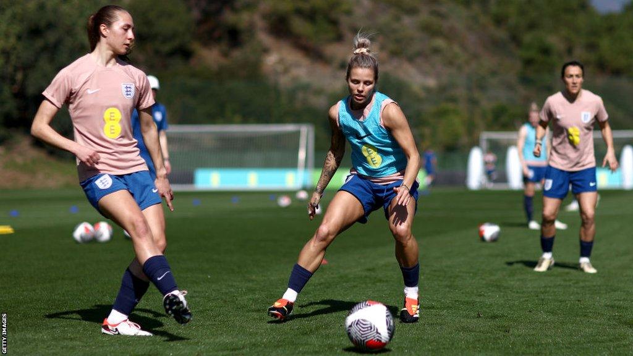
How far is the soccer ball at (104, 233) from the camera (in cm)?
1371.1
